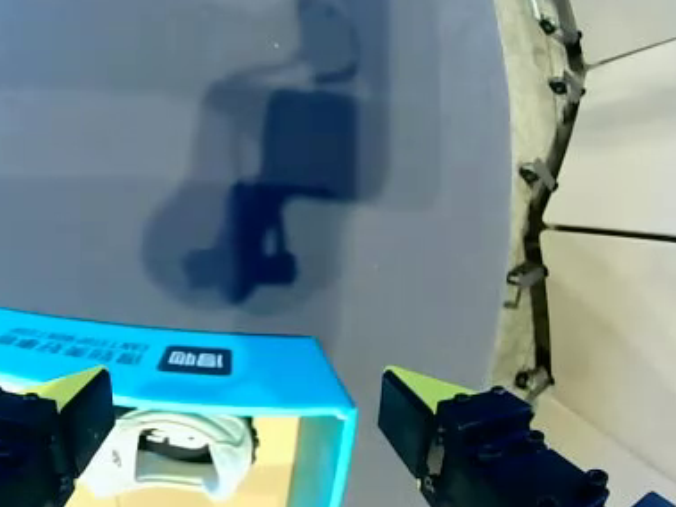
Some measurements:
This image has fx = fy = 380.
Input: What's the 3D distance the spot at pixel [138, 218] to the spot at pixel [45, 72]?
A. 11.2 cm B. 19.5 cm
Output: B.
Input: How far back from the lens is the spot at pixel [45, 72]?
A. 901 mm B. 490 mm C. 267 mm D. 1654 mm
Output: C.
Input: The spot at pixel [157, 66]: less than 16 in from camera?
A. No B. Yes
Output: B.
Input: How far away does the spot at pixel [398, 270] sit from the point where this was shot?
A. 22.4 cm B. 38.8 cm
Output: B.
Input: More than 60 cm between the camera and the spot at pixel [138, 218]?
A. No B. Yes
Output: A.
